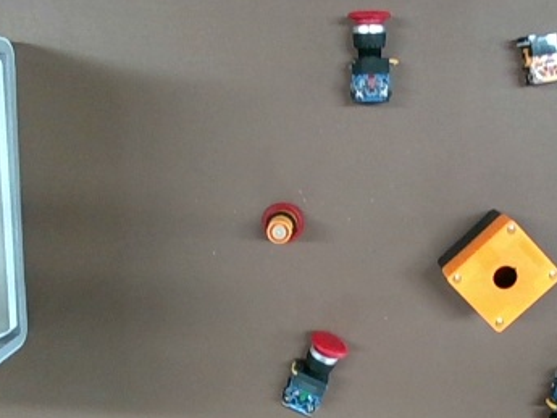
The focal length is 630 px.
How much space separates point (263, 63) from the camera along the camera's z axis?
1.901 ft

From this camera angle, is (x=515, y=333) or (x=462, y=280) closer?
(x=462, y=280)

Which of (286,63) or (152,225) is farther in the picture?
(152,225)

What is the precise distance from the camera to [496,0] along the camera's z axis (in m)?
0.550

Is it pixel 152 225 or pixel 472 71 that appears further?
pixel 152 225

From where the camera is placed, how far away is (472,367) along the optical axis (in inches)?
23.97

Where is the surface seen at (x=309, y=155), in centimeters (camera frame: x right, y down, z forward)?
(3.0, -4.9, 58.9)

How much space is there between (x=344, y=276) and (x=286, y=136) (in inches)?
5.72

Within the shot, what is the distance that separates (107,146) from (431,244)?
1.040 feet

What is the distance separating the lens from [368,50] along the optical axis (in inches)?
21.48

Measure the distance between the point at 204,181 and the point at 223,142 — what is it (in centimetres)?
4.1

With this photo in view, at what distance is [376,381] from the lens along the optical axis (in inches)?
24.44

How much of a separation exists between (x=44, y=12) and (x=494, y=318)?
482mm

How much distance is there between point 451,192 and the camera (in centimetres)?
58.2

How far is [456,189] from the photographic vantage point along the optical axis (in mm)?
581

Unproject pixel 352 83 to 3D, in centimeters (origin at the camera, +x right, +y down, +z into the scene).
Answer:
(6.6, -10.9, 54.8)

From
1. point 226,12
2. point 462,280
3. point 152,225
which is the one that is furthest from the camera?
point 152,225

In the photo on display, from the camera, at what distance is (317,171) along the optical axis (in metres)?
0.591

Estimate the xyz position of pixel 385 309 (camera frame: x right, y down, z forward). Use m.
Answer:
(0.106, 0.099, 0.607)

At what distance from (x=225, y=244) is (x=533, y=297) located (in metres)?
0.291

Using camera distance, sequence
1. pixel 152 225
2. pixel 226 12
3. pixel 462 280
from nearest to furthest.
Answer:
pixel 462 280
pixel 226 12
pixel 152 225

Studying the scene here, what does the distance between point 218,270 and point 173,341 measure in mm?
87

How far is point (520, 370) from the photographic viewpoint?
60.5 cm
